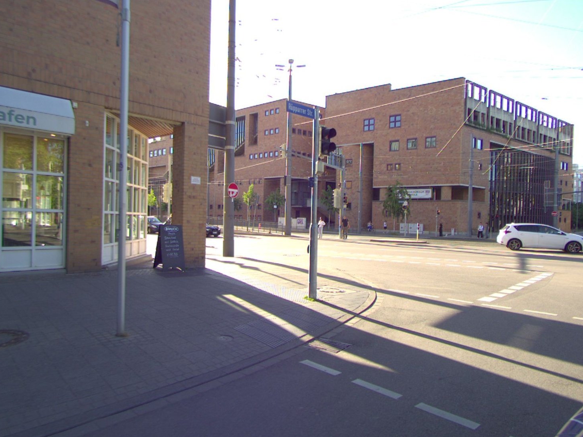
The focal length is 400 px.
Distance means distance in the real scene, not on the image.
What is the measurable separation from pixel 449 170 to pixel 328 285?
50.2 meters

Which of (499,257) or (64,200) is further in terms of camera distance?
(499,257)

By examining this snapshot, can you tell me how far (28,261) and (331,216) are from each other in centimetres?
6566

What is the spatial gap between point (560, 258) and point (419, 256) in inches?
216

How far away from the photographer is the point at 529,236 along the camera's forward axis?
22.2m

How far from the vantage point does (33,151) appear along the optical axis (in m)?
8.19

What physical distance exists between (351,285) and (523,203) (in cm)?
6042

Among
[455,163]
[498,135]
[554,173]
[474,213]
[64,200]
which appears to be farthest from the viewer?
[554,173]

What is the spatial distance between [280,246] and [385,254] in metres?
6.24

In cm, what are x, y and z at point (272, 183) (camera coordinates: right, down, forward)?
(-340, -610, 7137)

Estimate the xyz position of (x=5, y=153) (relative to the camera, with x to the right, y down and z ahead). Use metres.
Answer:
(-6.00, -1.32, 7.94)

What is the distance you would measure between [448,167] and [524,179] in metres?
14.2

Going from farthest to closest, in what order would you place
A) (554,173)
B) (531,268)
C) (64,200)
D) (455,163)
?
(554,173) → (455,163) → (531,268) → (64,200)

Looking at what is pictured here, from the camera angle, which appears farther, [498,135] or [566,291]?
[498,135]

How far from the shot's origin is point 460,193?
5978 centimetres

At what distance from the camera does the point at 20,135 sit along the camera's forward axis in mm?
8113

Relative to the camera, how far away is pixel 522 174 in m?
60.2

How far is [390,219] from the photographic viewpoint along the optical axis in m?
59.0

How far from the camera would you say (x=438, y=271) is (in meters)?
12.5

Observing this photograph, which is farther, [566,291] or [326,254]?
[326,254]

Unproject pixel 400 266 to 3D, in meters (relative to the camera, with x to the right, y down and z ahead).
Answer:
(3.68, 1.57, 13.75)

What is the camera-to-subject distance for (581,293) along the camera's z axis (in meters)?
8.88

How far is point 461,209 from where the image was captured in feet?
176
